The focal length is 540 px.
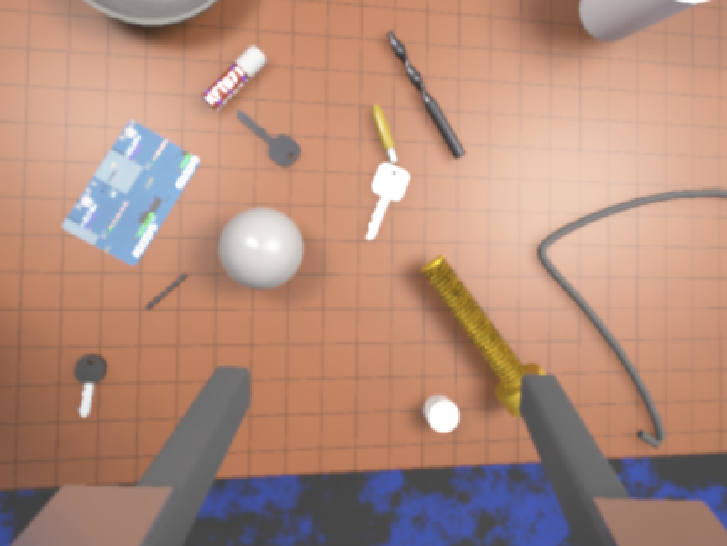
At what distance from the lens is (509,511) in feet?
3.924

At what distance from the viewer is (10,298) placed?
0.364 m

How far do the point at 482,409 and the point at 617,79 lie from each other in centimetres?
27.9

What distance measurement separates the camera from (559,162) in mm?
407

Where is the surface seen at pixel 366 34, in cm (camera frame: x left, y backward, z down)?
(-0.3, -38.6, -17.6)

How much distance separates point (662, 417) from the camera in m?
0.423

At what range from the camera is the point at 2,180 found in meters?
0.361

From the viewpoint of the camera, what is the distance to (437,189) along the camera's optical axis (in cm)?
39.6

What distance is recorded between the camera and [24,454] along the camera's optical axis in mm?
369

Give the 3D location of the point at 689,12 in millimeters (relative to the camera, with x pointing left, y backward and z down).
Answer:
(-267, -417, -213)

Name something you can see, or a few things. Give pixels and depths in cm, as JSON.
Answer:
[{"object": "bolt", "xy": [481, 333], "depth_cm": 37.6}, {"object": "card", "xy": [131, 194], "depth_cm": 37.0}, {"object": "key", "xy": [387, 192], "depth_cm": 38.8}, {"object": "ball", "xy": [261, 249], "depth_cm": 32.9}, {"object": "plug", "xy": [383, 133], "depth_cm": 38.1}, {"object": "cap", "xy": [440, 414], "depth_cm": 38.3}]

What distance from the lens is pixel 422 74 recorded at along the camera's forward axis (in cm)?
39.2
